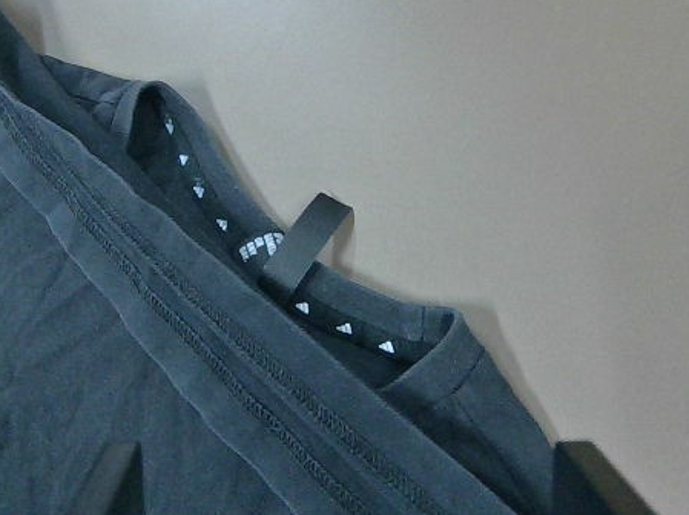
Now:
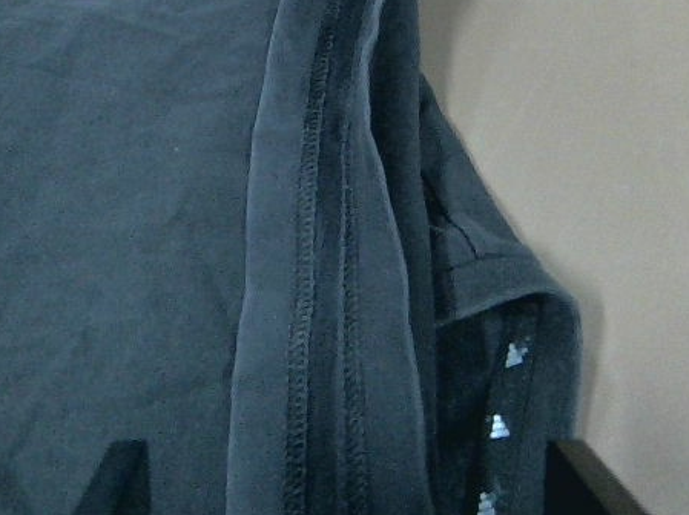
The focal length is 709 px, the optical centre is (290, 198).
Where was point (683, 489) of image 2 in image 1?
[438, 88]
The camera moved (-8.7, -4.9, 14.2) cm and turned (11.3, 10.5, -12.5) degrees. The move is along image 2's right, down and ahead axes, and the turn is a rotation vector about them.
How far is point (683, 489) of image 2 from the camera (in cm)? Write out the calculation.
Match in image 1: (438, 88)
Lens distortion: small
Corrected for the turn = (438, 88) rotated by (-11.3, -10.5, 12.5) degrees = (311, 248)
Shift in x = 311 − 683 = -372 px
Pixels from centre = 311 − 290 = 21 px
Depth = (focal length × move right − pixels from centre × move ahead) / shift = (709 × (-8.7) − 21 × 14.2) / (-372) = (-6168.3 − 298.2) / (-372) = -6466.5 / (-372) = 17.4 cm
